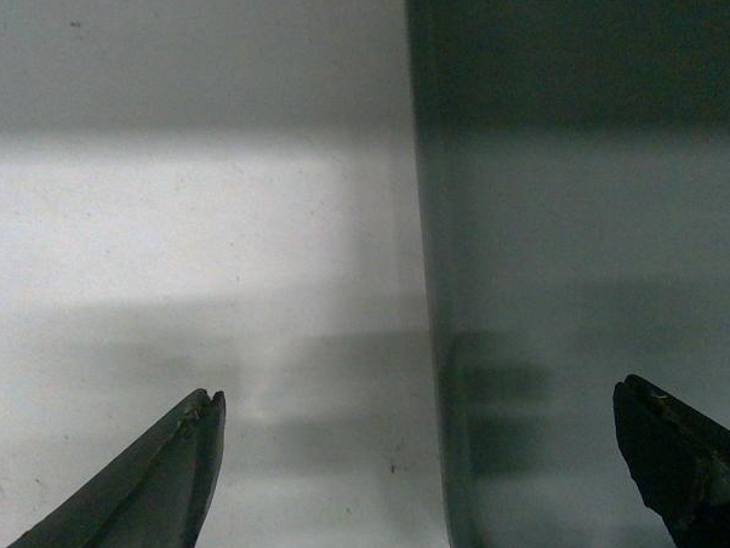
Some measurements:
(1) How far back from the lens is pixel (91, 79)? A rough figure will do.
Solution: 13cm
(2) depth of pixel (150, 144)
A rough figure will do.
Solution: 13cm
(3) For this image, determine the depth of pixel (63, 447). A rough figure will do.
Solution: 12cm
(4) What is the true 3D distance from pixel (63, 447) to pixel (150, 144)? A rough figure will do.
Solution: 8cm
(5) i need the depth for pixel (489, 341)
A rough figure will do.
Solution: 12cm
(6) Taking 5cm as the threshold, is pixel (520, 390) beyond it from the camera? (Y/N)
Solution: Y
